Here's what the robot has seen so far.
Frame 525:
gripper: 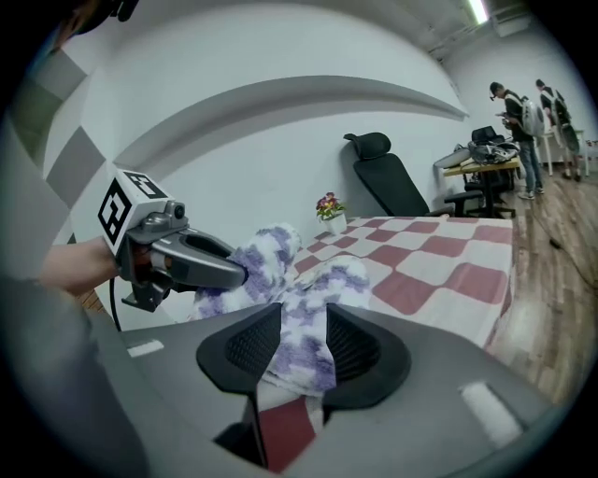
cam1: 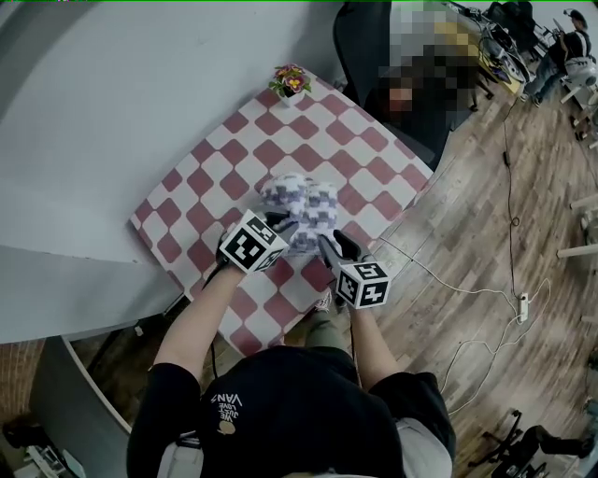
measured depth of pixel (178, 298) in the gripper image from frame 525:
45.2 centimetres.
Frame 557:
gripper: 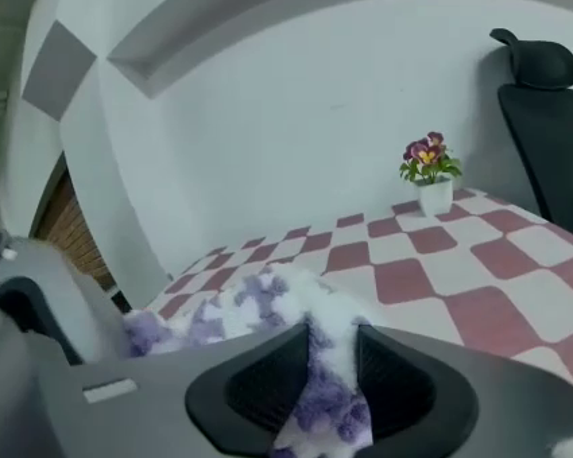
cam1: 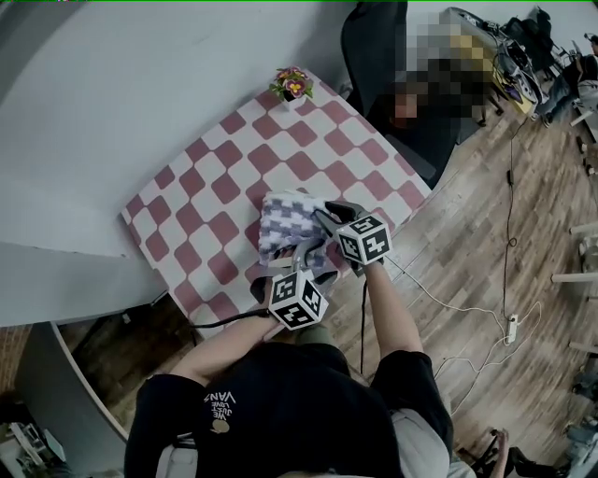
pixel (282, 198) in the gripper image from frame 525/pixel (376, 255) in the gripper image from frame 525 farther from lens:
Pixel (282, 198) in the gripper image from frame 525.
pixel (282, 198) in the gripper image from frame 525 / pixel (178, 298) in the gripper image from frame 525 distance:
64.1 centimetres.
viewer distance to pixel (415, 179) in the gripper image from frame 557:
33.5 centimetres.
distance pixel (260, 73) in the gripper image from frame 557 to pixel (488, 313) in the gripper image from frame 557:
67.8 centimetres.
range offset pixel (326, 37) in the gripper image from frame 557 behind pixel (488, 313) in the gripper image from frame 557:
28.3 centimetres.
